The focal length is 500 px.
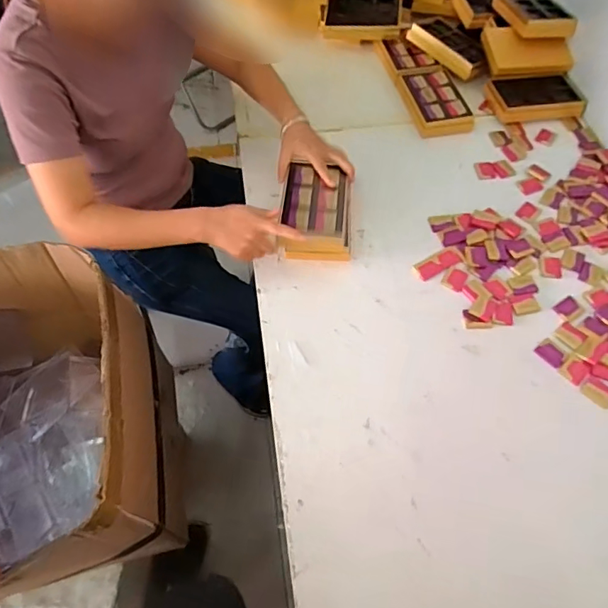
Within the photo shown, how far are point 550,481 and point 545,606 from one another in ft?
0.47

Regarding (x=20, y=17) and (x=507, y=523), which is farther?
(x=20, y=17)

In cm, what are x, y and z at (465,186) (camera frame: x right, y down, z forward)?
(30.0, -21.9, 93.6)

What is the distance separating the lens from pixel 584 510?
0.63m

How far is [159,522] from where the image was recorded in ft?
2.71

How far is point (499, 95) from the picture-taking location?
1048 millimetres

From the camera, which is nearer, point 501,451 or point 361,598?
point 361,598

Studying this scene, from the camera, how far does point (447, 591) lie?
22.92 inches

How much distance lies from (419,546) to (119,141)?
0.83 metres

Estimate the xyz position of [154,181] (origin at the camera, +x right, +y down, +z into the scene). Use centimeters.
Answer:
(-30.6, -25.1, 103.0)

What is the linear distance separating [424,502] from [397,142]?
67.5 centimetres

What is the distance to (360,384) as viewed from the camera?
0.72 metres

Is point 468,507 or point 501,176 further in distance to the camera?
point 501,176

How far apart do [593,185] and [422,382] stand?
1.777 ft

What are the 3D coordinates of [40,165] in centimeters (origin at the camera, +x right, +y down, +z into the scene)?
(-38.8, -20.4, 73.9)

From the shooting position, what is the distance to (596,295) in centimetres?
80.6

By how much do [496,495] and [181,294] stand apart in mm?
707

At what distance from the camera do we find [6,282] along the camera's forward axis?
0.93 meters

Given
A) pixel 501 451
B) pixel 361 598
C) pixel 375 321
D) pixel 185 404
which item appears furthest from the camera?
pixel 185 404

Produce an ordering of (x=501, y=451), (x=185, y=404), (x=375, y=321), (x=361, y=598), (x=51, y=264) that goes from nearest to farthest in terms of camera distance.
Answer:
(x=361, y=598)
(x=501, y=451)
(x=375, y=321)
(x=51, y=264)
(x=185, y=404)

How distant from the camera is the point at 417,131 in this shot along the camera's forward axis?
1.01m

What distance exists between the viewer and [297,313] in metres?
0.79

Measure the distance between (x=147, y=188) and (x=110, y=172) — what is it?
0.324 feet
